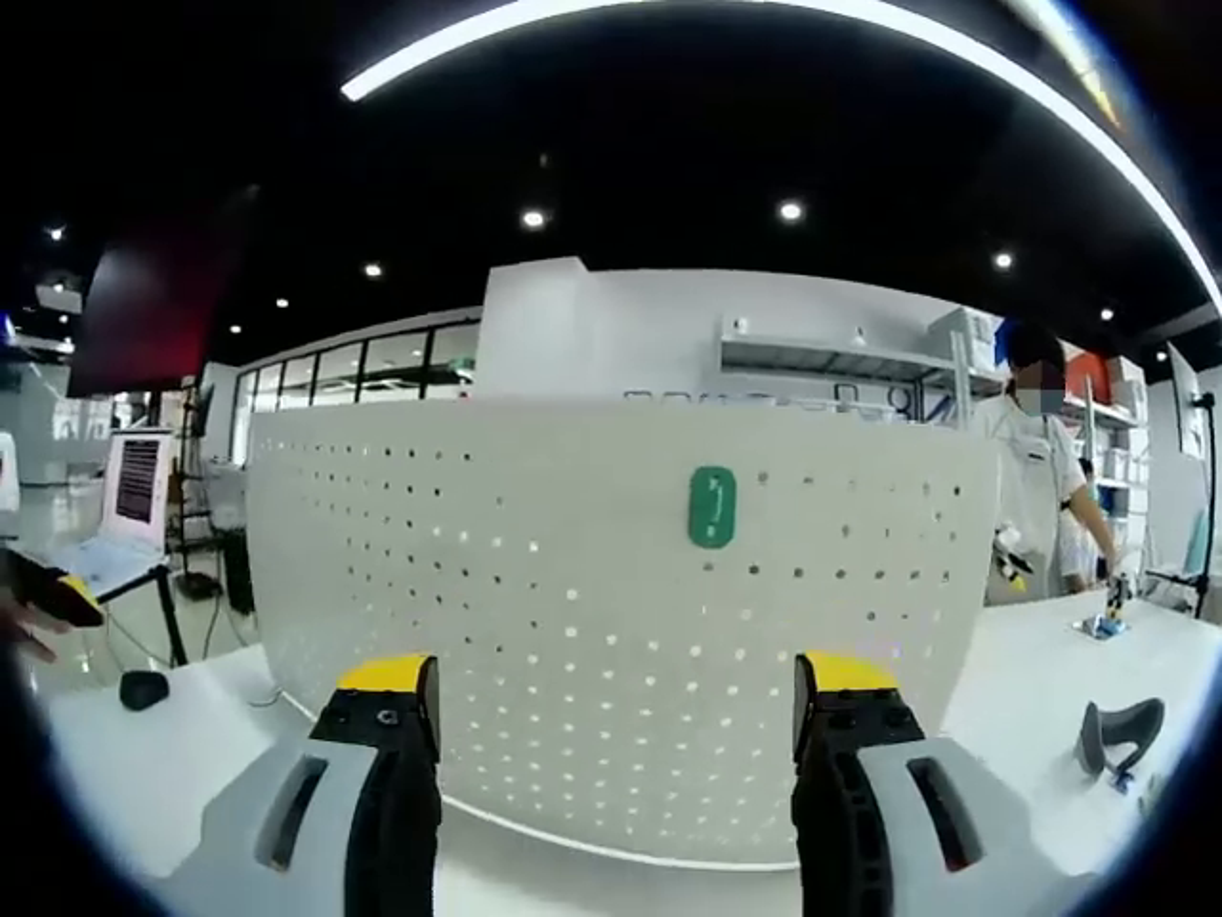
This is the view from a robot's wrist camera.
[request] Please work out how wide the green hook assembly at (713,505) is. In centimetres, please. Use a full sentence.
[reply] The true width of the green hook assembly at (713,505) is 2.6 centimetres.
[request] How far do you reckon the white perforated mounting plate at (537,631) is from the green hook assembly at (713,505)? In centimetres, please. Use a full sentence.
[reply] distance from the white perforated mounting plate at (537,631) to the green hook assembly at (713,505) is roughly 13.5 centimetres
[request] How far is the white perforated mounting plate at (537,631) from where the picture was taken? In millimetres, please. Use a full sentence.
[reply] From the viewpoint of this photo, the white perforated mounting plate at (537,631) is 241 millimetres away.
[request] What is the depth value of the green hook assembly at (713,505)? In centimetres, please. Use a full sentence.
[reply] In camera coordinates, the green hook assembly at (713,505) has a depth of 21.5 centimetres.
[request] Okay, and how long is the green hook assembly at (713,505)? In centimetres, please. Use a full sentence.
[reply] Physically, the green hook assembly at (713,505) is about 4.5 centimetres in length.
